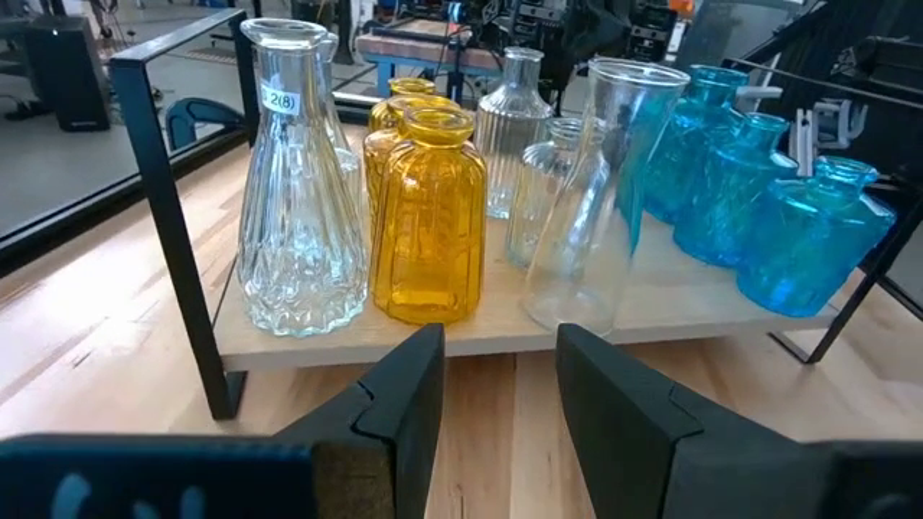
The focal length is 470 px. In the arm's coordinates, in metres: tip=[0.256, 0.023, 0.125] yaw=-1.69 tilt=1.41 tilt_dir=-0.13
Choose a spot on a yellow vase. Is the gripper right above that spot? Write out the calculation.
Yellow vase: at (427, 250)
Spot straight below the gripper: below the picture
Offset right in the picture ≈ -0.026 m
Offset up in the picture ≈ 0.133 m
Picture right, in the arm's axes = (cos(yaw), sin(yaw)) = (cos(-1.69), sin(-1.69)) = (-0.119, -0.993)
Picture up, in the arm's axes = (-sin(yaw), cos(yaw)) = (0.993, -0.119)
Move = offset right · picture right + offset up · picture up = -0.026 · (-0.119, -0.993) + 0.133 · (0.993, -0.119) = (0.135, 0.010) m
New position = tip + move = (0.256, 0.023) + (0.135, 0.010) = (0.391, 0.033) m
Distance to move = √(0.135² + 0.010²) = 0.135 m
Lined up (within 0.02 m)? 0.135 ≥ 0.02, so no
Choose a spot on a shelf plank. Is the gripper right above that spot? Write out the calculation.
Shelf plank: at (684, 303)
Spot straight below the gripper: below the picture
Offset right in the picture ≈ 0.146 m
Offset up in the picture ≈ 0.174 m
Picture right, in the arm's axes = (cos(yaw), sin(yaw)) = (cos(-1.69), sin(-1.69)) = (-0.119, -0.993)
Picture up, in the arm's axes = (-sin(yaw), cos(yaw)) = (0.993, -0.119)
Move = offset right · picture right + offset up · picture up = 0.146 · (-0.119, -0.993) + 0.174 · (0.993, -0.119) = (0.155, -0.166) m
New position = tip + move = (0.256, 0.023) + (0.155, -0.166) = (0.411, -0.143) m
Distance to move = √(0.155² + (-0.166)²) = 0.227 m
Lined up (within 0.02 m)? 0.227 ≥ 0.02, so no
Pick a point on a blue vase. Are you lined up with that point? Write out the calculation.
Blue vase: at (825, 224)
Spot straight below the gripper: below the picture
Offset right in the picture ≈ 0.215 m
Offset up in the picture ≈ 0.174 m
Picture right, in the arm's axes = (cos(yaw), sin(yaw)) = (cos(-1.69), sin(-1.69)) = (-0.119, -0.993)
Picture up, in the arm's axes = (-sin(yaw), cos(yaw)) = (0.993, -0.119)
Move = offset right · picture right + offset up · picture up = 0.215 · (-0.119, -0.993) + 0.174 · (0.993, -0.119) = (0.147, -0.234) m
New position = tip + move = (0.256, 0.023) + (0.147, -0.234) = (0.403, -0.211) m
Distance to move = √(0.147² + (-0.234)²) = 0.276 m
Lined up (within 0.02 m)? 0.276 ≥ 0.02, so no
